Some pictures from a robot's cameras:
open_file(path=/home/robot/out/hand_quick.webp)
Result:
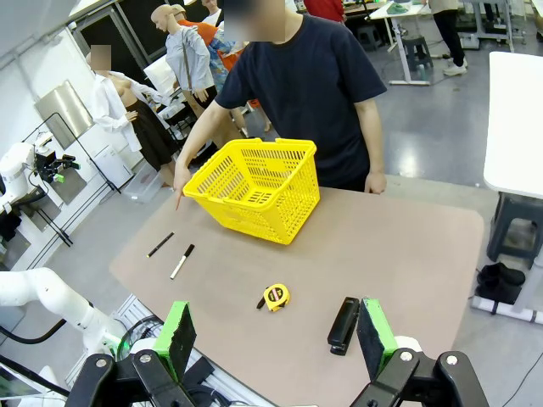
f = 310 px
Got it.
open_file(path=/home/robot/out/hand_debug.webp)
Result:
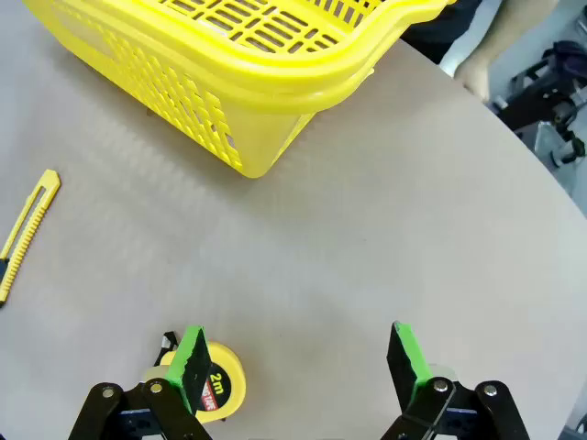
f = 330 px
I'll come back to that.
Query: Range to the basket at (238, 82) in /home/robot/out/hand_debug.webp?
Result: That's 0.077 m.
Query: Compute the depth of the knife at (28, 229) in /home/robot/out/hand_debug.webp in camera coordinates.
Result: Roughly 0.222 m.
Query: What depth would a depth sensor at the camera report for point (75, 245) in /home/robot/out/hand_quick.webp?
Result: 3.414 m, roughly.
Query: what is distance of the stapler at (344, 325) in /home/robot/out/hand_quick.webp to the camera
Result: It's about 0.565 m away.
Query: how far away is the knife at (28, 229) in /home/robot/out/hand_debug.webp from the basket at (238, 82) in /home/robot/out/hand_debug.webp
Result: Approximately 0.263 m.
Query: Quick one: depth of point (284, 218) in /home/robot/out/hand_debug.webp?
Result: Approximately 0.260 m.
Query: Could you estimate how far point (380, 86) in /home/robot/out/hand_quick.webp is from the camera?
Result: Close to 0.813 m.
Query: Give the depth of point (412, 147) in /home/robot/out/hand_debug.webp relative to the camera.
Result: Maybe 0.289 m.
